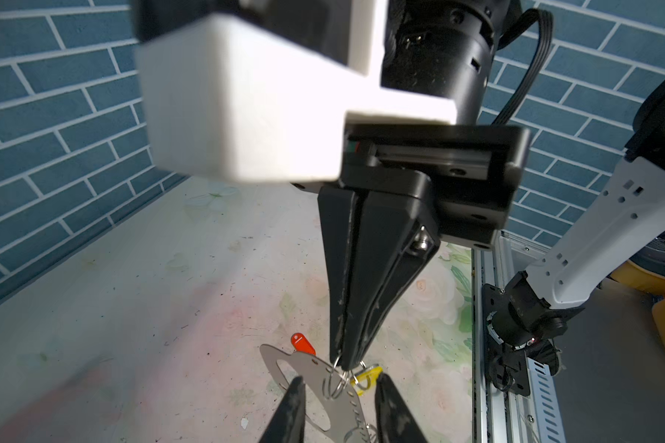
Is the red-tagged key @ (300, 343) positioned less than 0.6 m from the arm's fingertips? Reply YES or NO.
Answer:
YES.
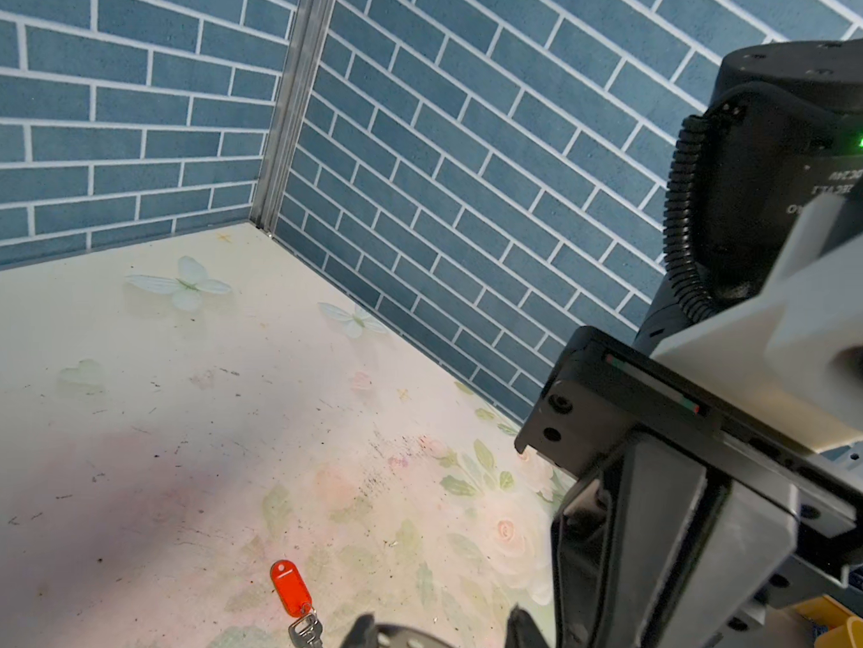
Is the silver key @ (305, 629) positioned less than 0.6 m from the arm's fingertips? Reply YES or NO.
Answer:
YES.
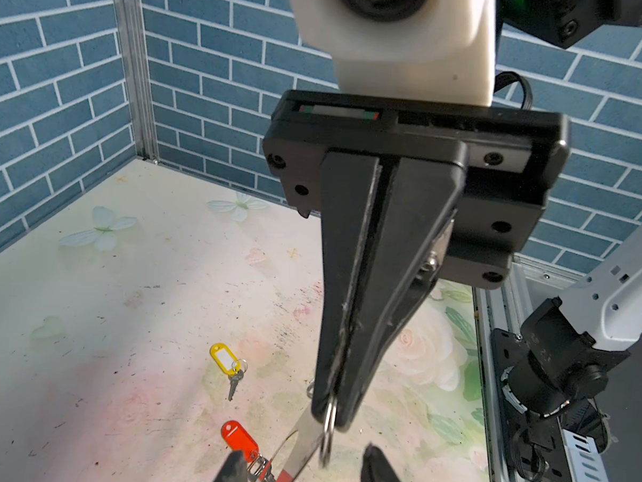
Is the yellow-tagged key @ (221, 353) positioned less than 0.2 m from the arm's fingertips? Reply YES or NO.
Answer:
NO.
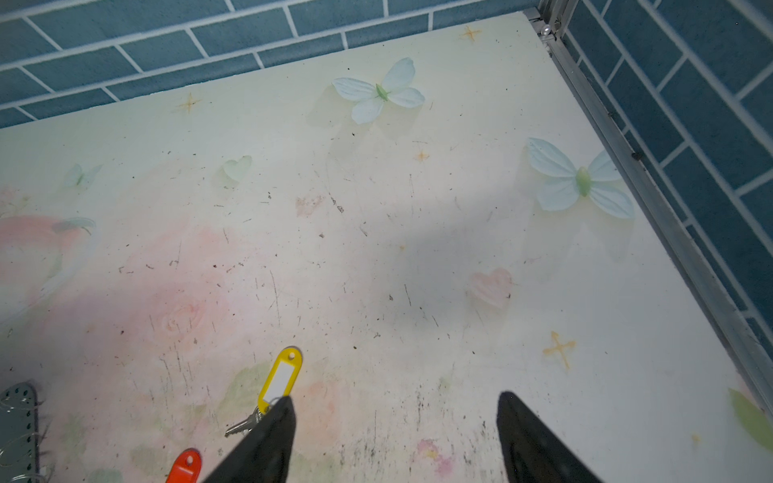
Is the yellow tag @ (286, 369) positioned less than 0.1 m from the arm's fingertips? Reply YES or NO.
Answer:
NO.
